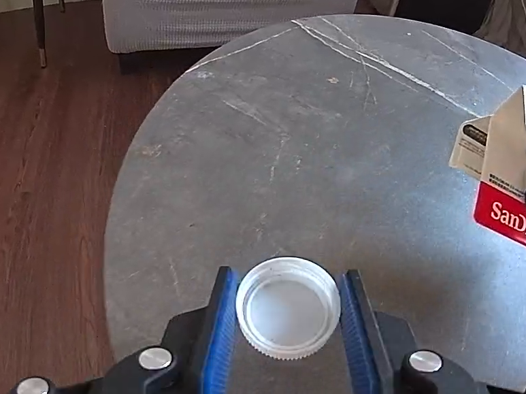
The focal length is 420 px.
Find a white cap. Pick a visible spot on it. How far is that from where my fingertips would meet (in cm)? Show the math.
Where the fingertips would meet: pixel (286, 283), depth ≈ 13.1 cm
White cap: pixel (286, 318), depth ≈ 11.7 cm
Ahead = object depth - fingertip depth = 11.7 - 13.1 = -1.4 cm
Right of the fingertips ≈ 0.0 cm
Down from the fingertips ≈ 0.7 cm
Distance = sqrt(ahead^2 + right^2 + down^2) = sqrt((-1.4)^2 + 0.0^2 + 0.7^2) = 1.6 cm
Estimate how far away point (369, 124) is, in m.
0.262
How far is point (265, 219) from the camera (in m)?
0.200
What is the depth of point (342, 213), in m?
0.210
